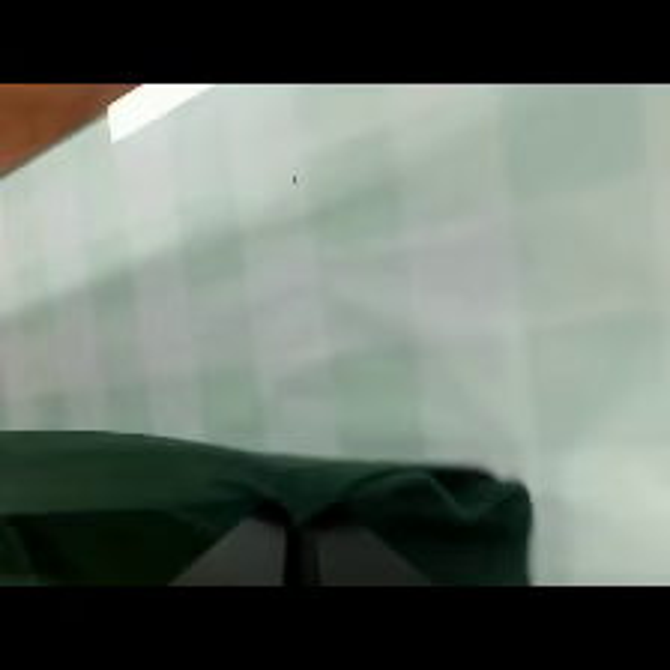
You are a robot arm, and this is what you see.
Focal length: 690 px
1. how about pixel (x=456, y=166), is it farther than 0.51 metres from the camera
No
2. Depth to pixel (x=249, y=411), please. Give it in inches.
Roughly 12.0 inches
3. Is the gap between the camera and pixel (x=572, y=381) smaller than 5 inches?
No
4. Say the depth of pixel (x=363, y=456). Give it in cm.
Roughly 26.8 centimetres
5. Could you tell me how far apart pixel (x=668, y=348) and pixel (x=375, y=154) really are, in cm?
Roughly 12.1 centimetres
